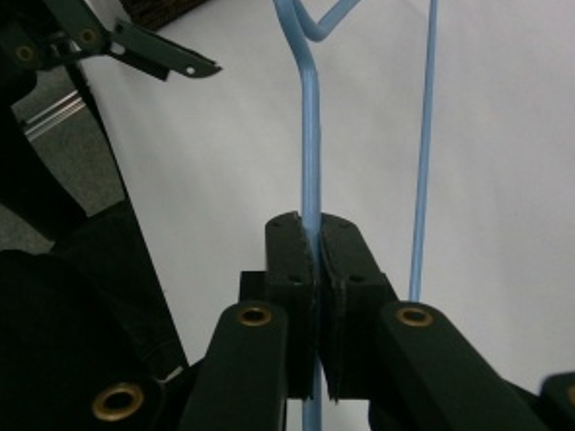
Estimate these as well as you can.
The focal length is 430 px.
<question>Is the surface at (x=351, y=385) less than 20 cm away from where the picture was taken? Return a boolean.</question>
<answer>True</answer>
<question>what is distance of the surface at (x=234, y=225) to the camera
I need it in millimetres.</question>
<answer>Approximately 266 mm.</answer>
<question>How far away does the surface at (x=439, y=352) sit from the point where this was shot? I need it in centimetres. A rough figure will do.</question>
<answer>Approximately 6 cm.</answer>
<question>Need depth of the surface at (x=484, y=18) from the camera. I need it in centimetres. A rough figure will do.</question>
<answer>Approximately 28 cm.</answer>
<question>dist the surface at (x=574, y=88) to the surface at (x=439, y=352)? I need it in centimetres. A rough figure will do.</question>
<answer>Approximately 25 cm.</answer>
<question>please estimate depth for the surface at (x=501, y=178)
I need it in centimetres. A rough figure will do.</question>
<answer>Approximately 24 cm.</answer>
